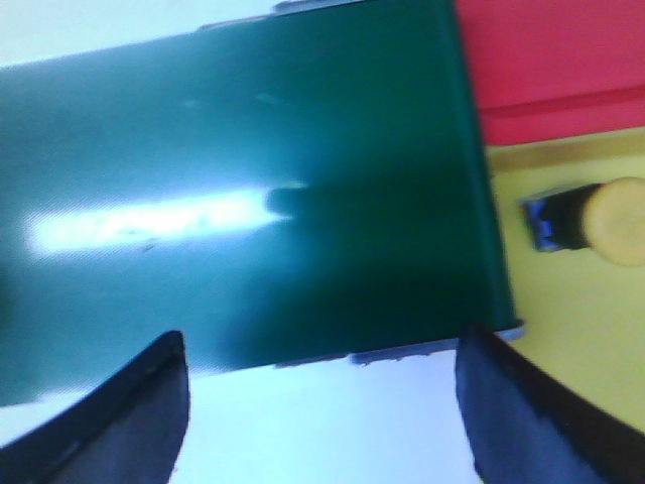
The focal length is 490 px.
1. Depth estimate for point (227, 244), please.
21.4 cm
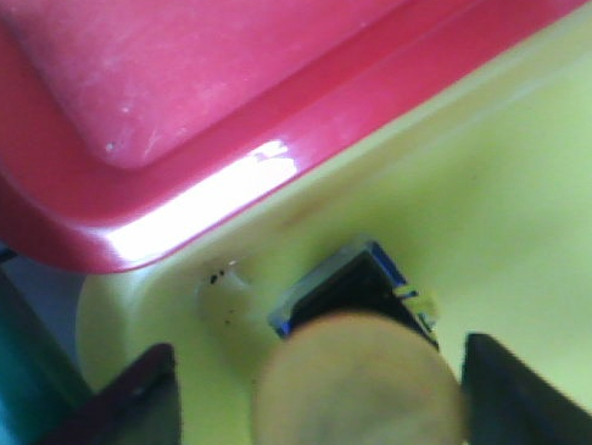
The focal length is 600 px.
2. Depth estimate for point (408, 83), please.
14.1 cm
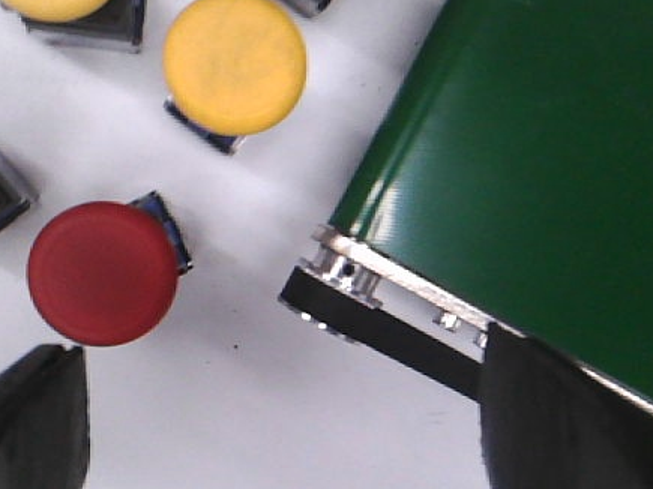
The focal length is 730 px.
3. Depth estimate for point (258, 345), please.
27.1 cm
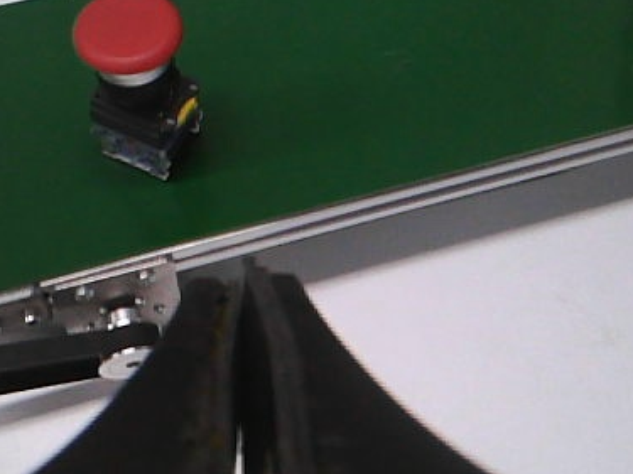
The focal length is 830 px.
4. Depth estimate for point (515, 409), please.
37.2 cm
